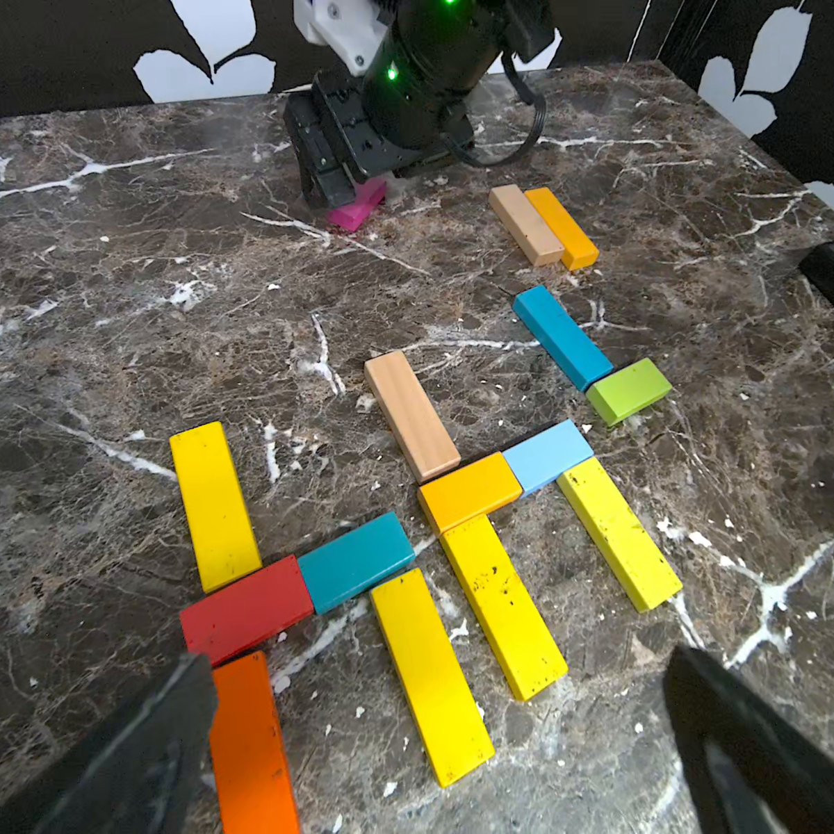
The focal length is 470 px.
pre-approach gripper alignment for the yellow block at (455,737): right: 1.1 cm, down: 14.8 cm
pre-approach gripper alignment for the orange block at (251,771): left: 8.0 cm, down: 14.2 cm
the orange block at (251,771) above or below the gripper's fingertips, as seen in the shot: below
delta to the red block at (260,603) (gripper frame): left: 8.8 cm, down: 10.6 cm, forward: 10.9 cm
